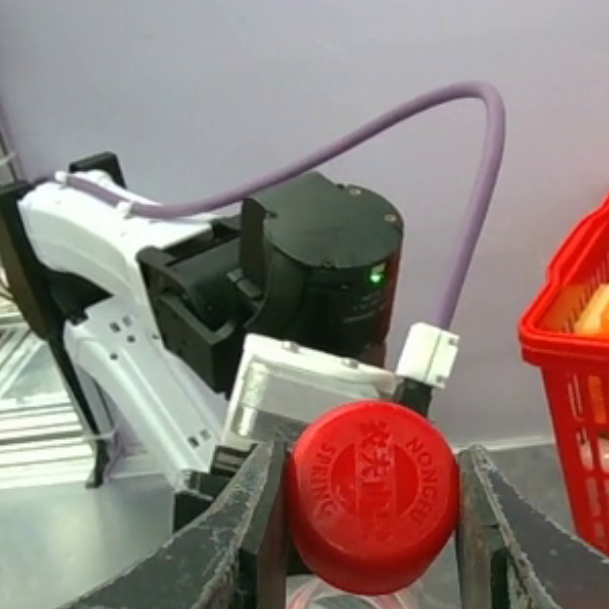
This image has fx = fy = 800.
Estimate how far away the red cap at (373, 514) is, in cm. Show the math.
Actual size ≈ 3.3 cm
Edge pixels: (373, 401), (373, 593)
Size in the image = 593 − 401 = 192 px
Distance from the camera = focal length × actual size / size in the image = 800 × 3.3 / 192 = 13.8 cm
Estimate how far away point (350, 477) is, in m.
0.136
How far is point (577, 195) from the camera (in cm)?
77.7
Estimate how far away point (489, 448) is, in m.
0.860
